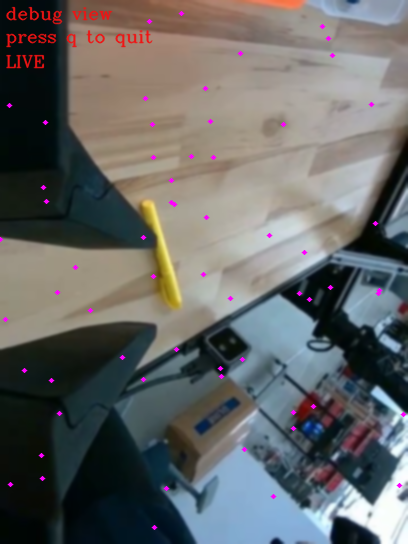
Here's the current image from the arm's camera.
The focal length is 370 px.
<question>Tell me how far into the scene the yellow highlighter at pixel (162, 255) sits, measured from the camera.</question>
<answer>Roughly 318 mm.</answer>
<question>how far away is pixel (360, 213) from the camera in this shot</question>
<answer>Roughly 684 mm.</answer>
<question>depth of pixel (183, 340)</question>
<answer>Roughly 447 mm.</answer>
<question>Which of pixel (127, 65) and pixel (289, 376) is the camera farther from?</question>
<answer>Pixel (289, 376).</answer>
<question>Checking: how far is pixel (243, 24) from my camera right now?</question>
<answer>Roughly 246 mm.</answer>
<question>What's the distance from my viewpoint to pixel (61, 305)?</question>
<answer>Roughly 275 mm.</answer>
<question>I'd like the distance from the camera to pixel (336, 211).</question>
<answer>Roughly 581 mm.</answer>
